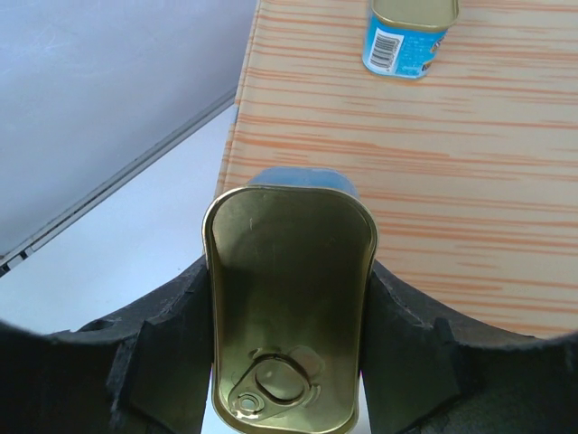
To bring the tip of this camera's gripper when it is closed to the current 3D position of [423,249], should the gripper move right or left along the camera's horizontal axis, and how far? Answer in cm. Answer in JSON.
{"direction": "right", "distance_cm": 7.8}

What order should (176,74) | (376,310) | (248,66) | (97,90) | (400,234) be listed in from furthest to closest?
(176,74), (97,90), (248,66), (400,234), (376,310)

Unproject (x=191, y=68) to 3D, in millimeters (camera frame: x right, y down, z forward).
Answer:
(-172, -254, 600)

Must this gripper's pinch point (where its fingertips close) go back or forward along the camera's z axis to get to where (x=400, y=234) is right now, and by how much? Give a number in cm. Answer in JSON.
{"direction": "forward", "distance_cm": 5.7}

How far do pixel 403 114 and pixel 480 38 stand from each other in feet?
0.33

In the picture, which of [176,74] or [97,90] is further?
[176,74]

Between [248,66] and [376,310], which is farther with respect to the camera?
[248,66]

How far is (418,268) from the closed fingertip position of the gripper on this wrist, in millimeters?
89

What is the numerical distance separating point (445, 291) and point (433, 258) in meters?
0.02

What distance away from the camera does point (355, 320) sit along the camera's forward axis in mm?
113

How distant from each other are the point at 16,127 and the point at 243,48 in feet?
1.28

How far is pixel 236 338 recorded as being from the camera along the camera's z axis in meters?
0.12

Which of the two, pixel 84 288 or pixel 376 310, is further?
pixel 84 288

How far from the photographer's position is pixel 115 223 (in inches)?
21.54

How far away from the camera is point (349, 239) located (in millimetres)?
107

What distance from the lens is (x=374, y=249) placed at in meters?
0.11

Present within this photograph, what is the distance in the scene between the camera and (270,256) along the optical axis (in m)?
0.11

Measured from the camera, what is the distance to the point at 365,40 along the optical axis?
24.6cm

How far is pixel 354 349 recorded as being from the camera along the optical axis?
11.5cm

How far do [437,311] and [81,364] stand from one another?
0.07 meters

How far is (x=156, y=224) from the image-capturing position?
545 millimetres

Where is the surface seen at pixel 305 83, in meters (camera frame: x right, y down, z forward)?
(0.010, -0.096, 0.254)

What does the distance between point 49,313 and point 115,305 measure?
0.09m

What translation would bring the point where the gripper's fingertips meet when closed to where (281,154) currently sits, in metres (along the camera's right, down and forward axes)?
(-0.005, -0.057, 0.080)

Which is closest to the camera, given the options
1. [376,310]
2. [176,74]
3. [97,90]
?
[376,310]

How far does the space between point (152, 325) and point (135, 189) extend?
552 mm

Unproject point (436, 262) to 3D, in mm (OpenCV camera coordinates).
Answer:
(82, 26, 199)
